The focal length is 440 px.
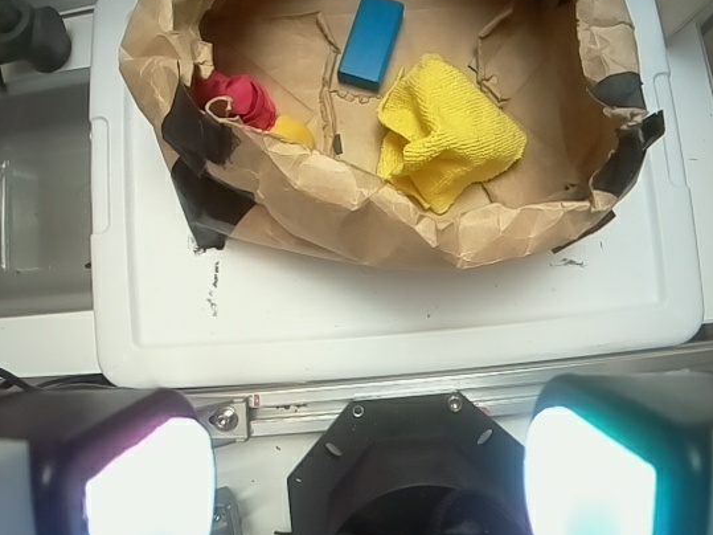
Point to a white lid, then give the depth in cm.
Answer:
(390,309), 30.2 cm

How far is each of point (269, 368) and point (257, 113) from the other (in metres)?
0.168

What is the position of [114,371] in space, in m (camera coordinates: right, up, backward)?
(-0.172, -0.074, -0.304)

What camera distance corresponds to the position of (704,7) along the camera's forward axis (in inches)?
10.37

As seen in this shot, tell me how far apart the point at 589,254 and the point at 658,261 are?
2.05 inches

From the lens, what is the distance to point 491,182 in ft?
0.963

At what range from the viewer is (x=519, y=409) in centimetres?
29.9

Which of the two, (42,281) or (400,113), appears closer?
(400,113)

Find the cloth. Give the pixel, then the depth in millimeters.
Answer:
(447, 133), 241 millimeters

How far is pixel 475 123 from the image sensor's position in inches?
9.83

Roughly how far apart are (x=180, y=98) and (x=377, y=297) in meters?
0.173

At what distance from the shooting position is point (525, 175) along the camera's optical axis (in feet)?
0.967

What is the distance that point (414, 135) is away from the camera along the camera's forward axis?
0.254 m

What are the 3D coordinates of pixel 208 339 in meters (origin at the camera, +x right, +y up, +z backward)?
(-0.103, -0.050, -0.302)

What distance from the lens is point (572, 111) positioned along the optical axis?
28.3 cm

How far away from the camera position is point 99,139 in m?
0.313

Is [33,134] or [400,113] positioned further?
[33,134]

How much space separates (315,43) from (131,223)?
184 mm
